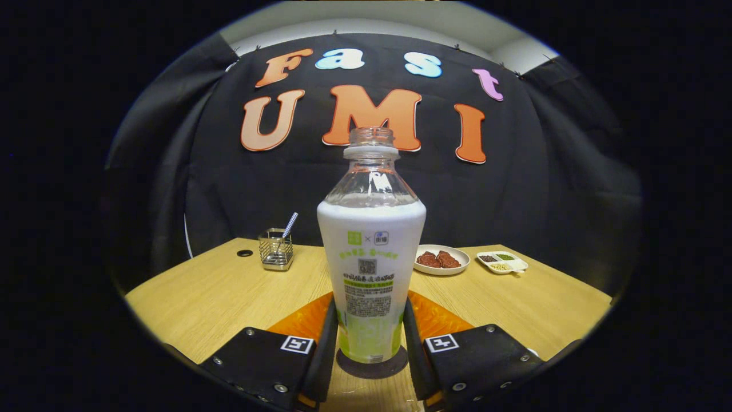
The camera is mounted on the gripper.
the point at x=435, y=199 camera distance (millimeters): 648
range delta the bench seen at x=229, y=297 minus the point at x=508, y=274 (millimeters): -139
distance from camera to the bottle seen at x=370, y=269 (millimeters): 87
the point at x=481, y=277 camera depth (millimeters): 382
